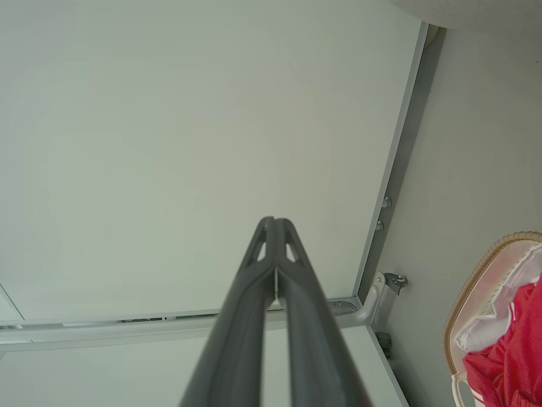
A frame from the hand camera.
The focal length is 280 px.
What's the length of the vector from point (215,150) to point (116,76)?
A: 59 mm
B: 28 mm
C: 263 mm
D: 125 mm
C: 263 mm
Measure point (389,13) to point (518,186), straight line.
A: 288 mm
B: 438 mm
B: 438 mm
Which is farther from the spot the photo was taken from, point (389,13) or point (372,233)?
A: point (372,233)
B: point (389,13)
A: point (372,233)
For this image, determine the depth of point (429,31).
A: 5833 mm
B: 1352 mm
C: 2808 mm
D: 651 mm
D: 651 mm
